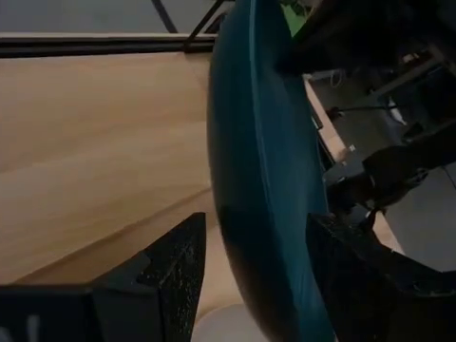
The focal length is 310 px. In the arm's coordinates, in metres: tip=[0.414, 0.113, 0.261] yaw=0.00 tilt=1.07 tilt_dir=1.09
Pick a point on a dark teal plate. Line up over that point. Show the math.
Dark teal plate: pixel (264, 180)
Where the gripper would land: (260, 227)
Error right in the image ≈ -0.007 m
Error up in the image ≈ 0.013 m
Image right, in the arm's axes = (cos(yaw), sin(yaw)) = (cos(0.00), sin(0.00)) = (1.000, 0.000)
Image up, in the arm's axes = (-sin(yaw), cos(yaw)) = (0.000, 1.000)
Move = error right × image right + error up × image up = -0.007 × (1.000, 0.000) + 0.013 × (0.000, 1.000) = (-0.007, 0.013) m
Goal = tip + move = (0.414, 0.113) + (-0.007, 0.013) = (0.407, 0.126) m
Length of the move = √((-0.007)² + 0.013²) = 0.015 m
Already lined up (within 0.02 m)? 0.015 < 0.02, so yes
